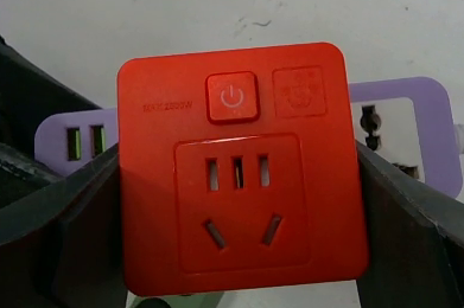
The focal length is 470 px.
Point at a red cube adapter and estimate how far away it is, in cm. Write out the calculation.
Location: (242, 198)
Endpoints: (227, 51), (248, 287)
Apparent size = √((248 - 227)² + (287 - 51)²) = 237 px
Physical size ≈ 5.7 cm
Distance = focal length × physical size / apparent size = 470 × 5.7 / 237 = 11.3 cm
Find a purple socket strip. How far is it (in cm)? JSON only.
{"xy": [440, 154], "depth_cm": 16.9}
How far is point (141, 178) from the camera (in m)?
0.114
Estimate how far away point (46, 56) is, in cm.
47.8
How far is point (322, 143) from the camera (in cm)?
11.5
